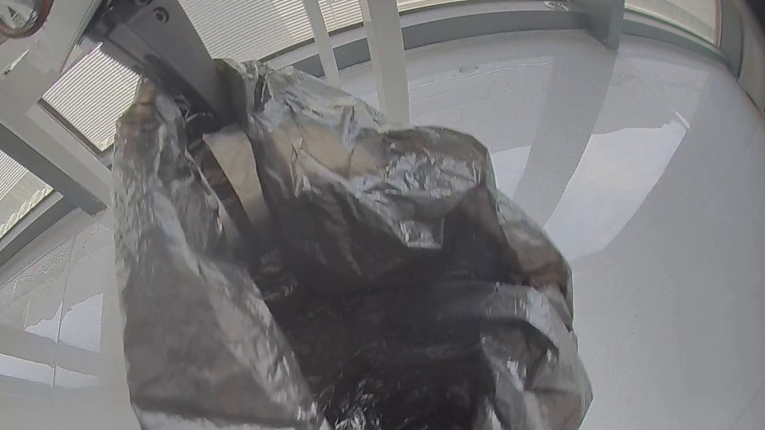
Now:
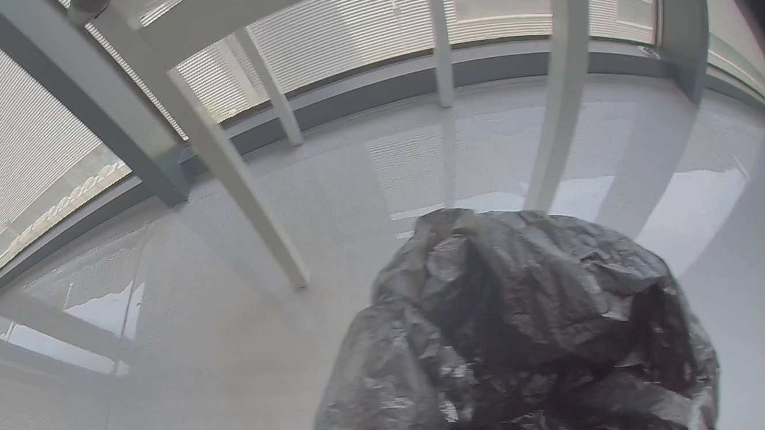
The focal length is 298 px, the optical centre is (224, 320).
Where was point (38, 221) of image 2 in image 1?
out of view
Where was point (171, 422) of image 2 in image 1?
[102, 412]
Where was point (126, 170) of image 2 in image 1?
[49, 186]
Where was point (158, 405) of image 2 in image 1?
[90, 399]
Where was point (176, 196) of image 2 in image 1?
[96, 204]
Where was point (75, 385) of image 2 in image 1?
[23, 394]
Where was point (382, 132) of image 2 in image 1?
hidden
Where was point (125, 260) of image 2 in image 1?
[57, 270]
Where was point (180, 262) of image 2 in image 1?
[102, 266]
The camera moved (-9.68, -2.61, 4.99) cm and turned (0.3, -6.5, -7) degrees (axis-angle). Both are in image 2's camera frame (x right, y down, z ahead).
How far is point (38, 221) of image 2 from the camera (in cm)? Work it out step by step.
Same point in image 1: out of view, so can't triangulate
Depth by eye: about 101.0 cm
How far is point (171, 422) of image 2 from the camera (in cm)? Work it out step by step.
Same point in image 1: (102, 412)
Lens distortion: too large to triangulate
Depth by eye: about 49.4 cm
